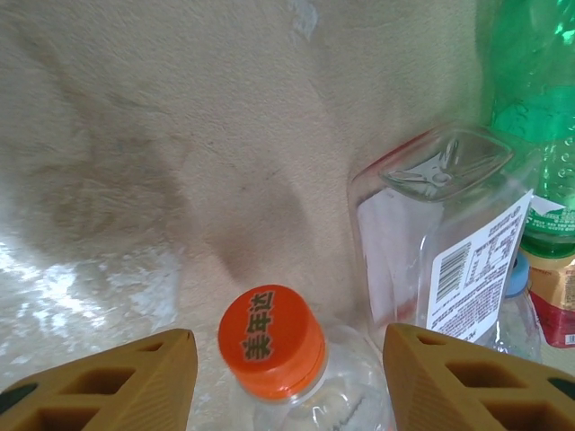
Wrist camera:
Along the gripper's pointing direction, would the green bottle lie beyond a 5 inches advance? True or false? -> False.
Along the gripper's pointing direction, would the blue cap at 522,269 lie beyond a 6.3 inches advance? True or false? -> False.
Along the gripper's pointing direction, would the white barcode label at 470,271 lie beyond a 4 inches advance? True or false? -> False.
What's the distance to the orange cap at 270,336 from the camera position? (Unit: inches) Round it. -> 4 inches from the camera.
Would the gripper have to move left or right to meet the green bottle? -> The answer is right.
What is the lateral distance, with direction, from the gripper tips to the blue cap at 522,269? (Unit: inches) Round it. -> Approximately 5 inches right.
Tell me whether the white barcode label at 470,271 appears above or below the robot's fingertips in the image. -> The white barcode label at 470,271 appears above the robot's fingertips in the image.
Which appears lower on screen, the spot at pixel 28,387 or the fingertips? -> The spot at pixel 28,387 is lower in the shot.
